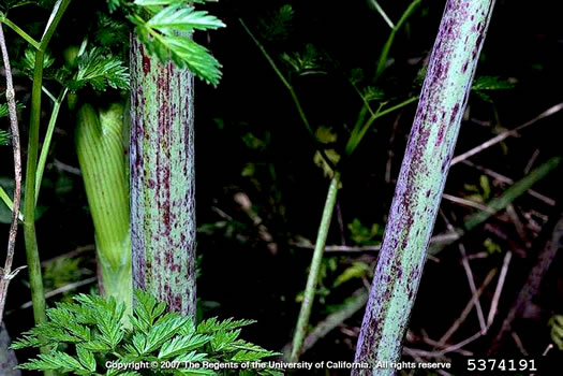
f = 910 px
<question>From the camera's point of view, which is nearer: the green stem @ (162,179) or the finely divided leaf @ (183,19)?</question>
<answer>The finely divided leaf</answer>
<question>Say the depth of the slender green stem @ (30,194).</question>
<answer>About 19.5 in</answer>
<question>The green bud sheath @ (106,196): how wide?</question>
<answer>About 1.1 in</answer>
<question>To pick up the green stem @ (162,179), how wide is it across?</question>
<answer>About 1.4 in</answer>
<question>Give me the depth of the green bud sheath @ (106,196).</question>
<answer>About 23.3 in</answer>
